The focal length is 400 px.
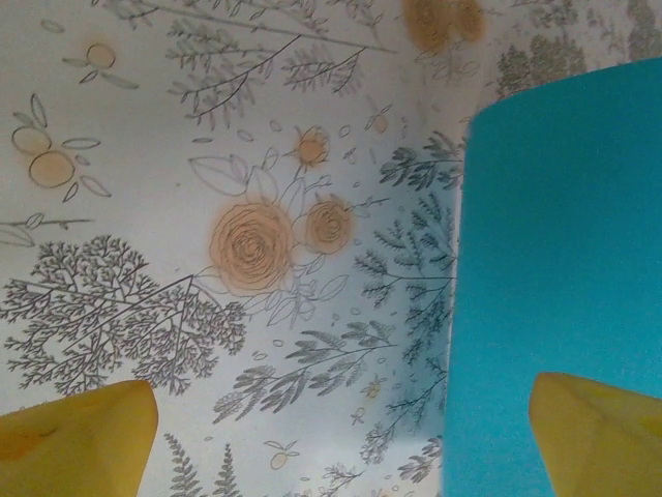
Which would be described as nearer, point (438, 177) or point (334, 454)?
point (334, 454)

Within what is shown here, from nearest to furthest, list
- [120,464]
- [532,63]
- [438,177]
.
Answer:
[120,464] → [438,177] → [532,63]

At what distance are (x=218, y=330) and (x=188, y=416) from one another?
37 mm

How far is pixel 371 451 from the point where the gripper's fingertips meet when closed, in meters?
0.162

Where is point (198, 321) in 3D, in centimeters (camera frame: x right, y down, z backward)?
(-5.6, 3.0, -16.5)

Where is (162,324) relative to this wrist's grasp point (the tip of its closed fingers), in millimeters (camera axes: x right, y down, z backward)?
(-69, -5, -63)

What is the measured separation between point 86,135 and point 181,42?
0.051 meters

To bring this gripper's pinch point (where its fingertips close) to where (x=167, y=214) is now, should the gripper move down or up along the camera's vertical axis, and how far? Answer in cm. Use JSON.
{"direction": "up", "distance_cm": 4.8}

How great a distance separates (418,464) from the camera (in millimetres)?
257

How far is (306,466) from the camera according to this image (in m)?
0.203

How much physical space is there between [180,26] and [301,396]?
0.556 feet

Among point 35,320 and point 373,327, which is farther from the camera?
point 373,327

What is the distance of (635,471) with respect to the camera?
0.204 ft

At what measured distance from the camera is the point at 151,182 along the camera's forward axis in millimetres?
150

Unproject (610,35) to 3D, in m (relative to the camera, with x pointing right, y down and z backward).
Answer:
(0.275, -0.212, -0.397)

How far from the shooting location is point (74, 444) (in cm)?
6.8

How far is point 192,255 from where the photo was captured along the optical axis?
162mm

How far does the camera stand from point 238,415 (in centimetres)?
17.8

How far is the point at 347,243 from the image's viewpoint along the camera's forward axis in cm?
21.0

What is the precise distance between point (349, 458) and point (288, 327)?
89 millimetres

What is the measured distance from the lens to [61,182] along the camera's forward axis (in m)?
0.133

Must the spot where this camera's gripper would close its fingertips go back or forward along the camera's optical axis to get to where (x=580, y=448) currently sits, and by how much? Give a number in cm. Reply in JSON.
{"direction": "back", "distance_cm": 1.8}

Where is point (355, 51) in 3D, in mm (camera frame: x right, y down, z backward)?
(11, -101, -204)

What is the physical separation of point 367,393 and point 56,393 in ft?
0.486

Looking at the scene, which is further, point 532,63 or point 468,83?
point 532,63

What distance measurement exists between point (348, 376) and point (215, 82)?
15.6cm

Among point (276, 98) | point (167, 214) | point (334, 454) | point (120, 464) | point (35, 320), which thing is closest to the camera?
point (120, 464)
